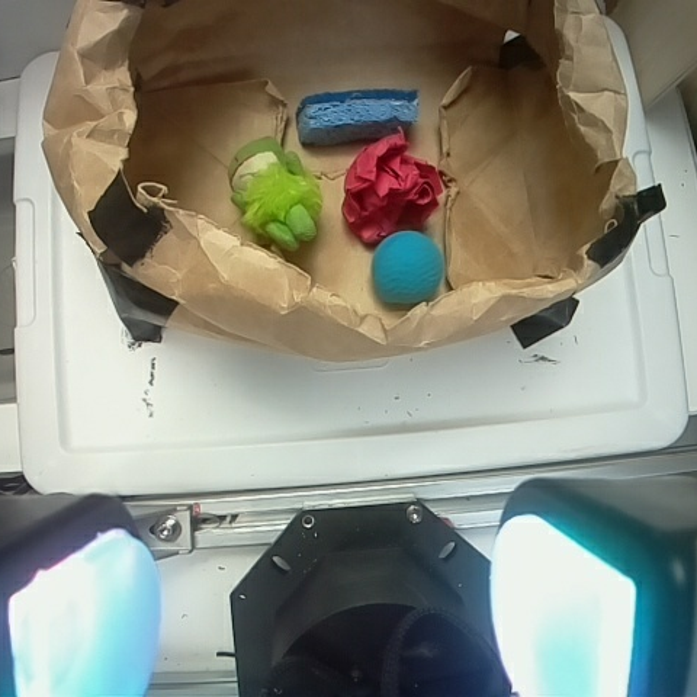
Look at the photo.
> Which is closer to where the photo was taken from, the red crumpled cloth or the brown paper-lined bin?
The brown paper-lined bin
> How far apart, point to point, are the green plush toy at (275, 195) and the teal ball at (408, 266)?
Approx. 82 mm
> Find the distance between the white tray and the camera.
Approx. 289 mm
> The length of the blue sponge is what?
Approx. 70 mm
> Width of the blue sponge greater than 60 mm?
No
